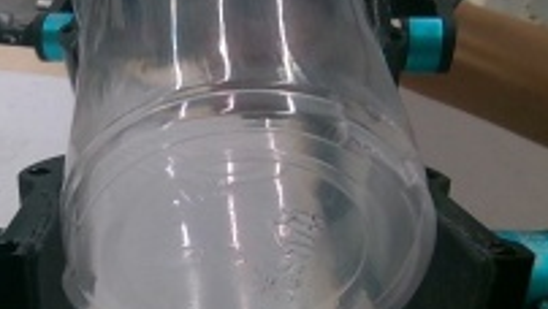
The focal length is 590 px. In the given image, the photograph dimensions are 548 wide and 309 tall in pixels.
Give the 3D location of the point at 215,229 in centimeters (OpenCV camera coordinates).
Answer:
(-0.9, 1.1, 8.4)

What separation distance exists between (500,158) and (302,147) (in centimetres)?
218.8

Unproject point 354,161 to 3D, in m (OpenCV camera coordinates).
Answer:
(0.010, 0.001, 0.084)

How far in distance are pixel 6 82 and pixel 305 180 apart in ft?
1.583

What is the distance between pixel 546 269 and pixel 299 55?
45mm

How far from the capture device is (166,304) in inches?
3.45

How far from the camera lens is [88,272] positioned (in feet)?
0.282

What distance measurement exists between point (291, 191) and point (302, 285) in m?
0.015

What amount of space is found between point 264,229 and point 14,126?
15.72 inches

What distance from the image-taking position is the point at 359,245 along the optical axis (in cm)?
8.7

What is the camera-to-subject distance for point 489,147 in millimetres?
2222

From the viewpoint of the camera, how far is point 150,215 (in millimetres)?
83

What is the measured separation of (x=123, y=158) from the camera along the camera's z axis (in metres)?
0.081

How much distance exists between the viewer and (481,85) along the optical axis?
1.129ft

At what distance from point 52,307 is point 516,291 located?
63 millimetres

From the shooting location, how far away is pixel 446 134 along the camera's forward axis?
226.6cm

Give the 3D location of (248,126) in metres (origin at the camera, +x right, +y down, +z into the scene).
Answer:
(-0.004, -0.004, 0.081)

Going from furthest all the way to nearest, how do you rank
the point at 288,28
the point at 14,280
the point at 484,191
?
the point at 484,191, the point at 288,28, the point at 14,280

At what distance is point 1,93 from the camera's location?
1.563ft

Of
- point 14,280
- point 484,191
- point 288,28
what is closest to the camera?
point 14,280

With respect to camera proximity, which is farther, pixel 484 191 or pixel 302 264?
pixel 484 191

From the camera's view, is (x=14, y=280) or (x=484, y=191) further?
(x=484, y=191)

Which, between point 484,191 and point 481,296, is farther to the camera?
point 484,191
